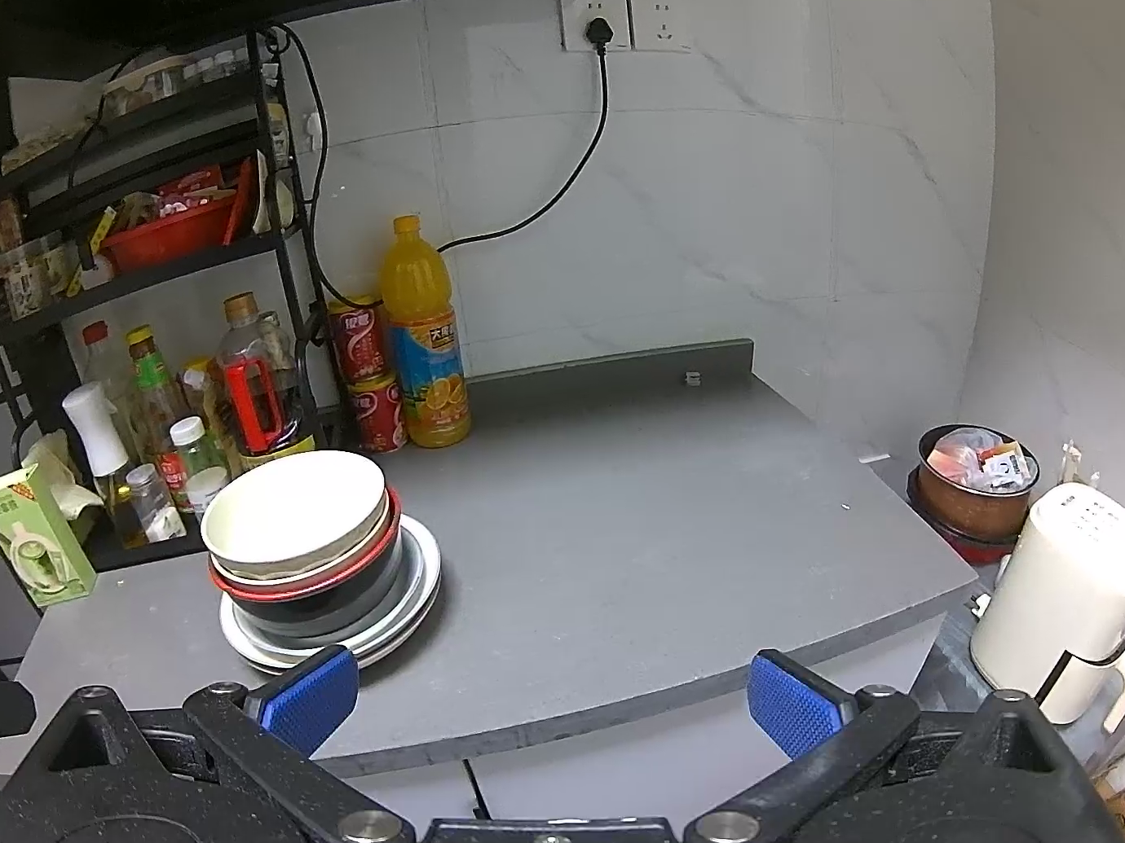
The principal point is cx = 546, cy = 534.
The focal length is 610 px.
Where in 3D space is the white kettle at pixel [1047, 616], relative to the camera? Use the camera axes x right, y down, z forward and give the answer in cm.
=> [59.3, 13.1, 53.4]
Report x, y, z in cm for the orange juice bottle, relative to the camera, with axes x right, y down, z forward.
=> [-15.1, -25.2, 63.9]
